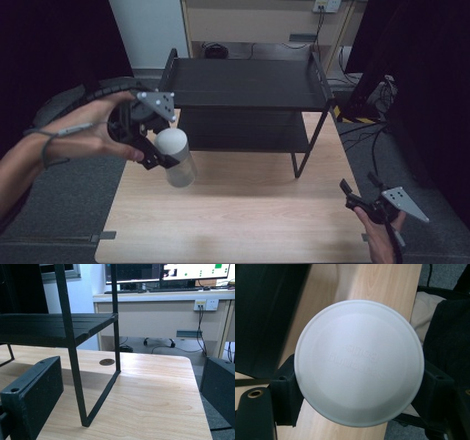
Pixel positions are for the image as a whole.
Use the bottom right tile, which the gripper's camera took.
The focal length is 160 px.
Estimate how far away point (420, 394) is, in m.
0.083
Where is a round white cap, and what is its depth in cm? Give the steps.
Position in the image: (359, 362)
Endpoints: (294, 363), (424, 363)
Size in pixels = 424 - 294 = 130 px
True size ~ 6.4 cm
Depth = focal length * true size / size in pixels = 160 * 6.4 / 130 = 7.9 cm
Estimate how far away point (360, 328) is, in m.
0.084
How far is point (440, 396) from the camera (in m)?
0.073
